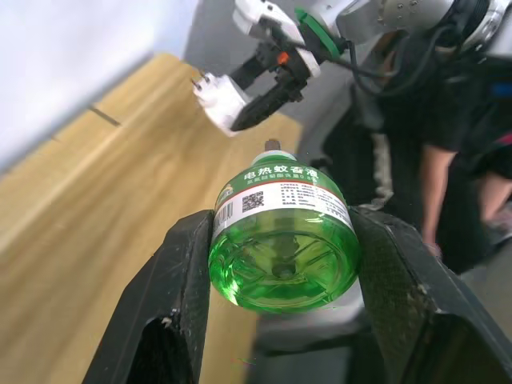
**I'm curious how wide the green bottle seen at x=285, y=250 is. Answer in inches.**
1.5 in

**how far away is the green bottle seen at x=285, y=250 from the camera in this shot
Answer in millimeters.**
82 mm

